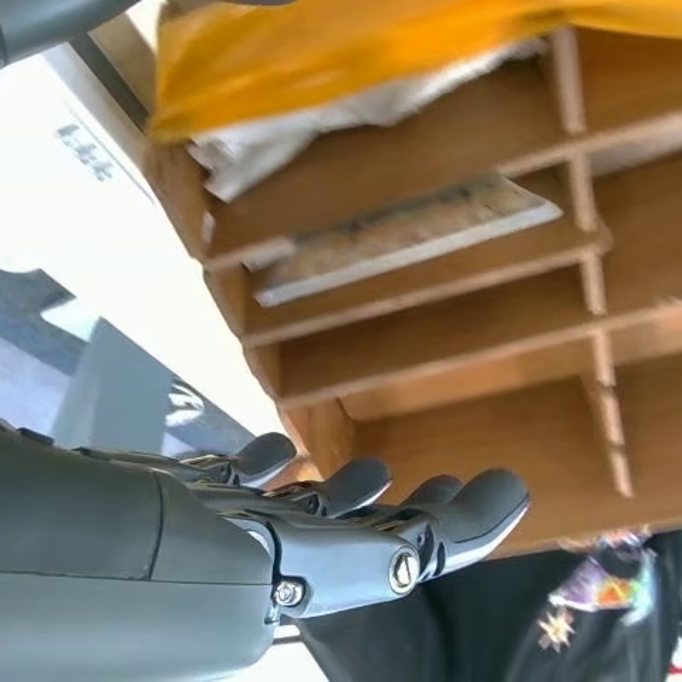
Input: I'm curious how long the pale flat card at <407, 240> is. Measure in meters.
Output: I'd say 0.079 meters.
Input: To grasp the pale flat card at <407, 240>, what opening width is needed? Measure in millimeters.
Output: Probably around 16 millimeters.
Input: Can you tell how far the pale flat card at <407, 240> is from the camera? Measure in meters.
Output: It's 0.161 meters away.
